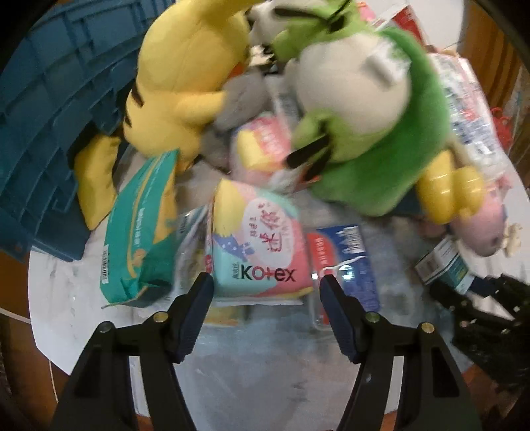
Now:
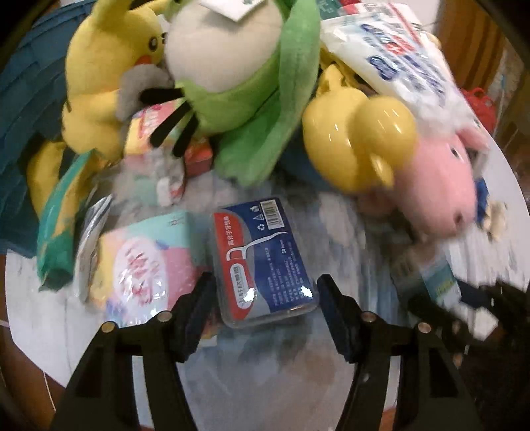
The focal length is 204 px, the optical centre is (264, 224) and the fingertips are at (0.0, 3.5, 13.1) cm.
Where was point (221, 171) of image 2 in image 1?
[322, 193]
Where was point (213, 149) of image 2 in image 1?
[321, 174]
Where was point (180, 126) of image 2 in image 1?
[317, 154]
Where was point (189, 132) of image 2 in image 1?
[322, 161]
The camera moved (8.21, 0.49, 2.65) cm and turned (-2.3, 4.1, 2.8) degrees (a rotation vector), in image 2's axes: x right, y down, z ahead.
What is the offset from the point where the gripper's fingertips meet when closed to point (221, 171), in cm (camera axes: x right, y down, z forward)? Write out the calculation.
Match in image 1: (322, 193)
Lens distortion: small
Corrected for the turn = (322, 193) rotated by (2.3, -4.1, -2.8) degrees = (305, 183)
Disparity in x = 305 - 221 = 84 px
Pixels from centre = 305 - 264 = 41 px
Depth = (focal length · move right - pixels from centre · move ahead) / disparity = (204 · 8.21 - 41 · 2.65) / 84 = (1674.84 - 108.65) / 84 = 1566.19 / 84 = 18.6 cm
Right of the camera ≈ -4.1 cm
Down from the camera ≈ -5.0 cm
From the fingertips = (right, down, depth) - fingertips = (-4.1, -5.0, 18.6) - (0.0, 3.5, 13.1) = (-4.1, -8.5, 5.5) cm
Is that point where the fingertips would close? no
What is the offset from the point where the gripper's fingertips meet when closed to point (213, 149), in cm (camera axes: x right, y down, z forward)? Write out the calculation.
Match in image 1: (321, 174)
Lens distortion: too large to triangulate
Estimated depth ≈ 17.3 cm
Right of the camera ≈ -4.7 cm
Down from the camera ≈ -6.9 cm
From the fingertips = (right, down, depth) - fingertips = (-4.7, -6.9, 17.3) - (0.0, 3.5, 13.1) = (-4.7, -10.4, 4.2) cm
Is that point where the fingertips would close? no
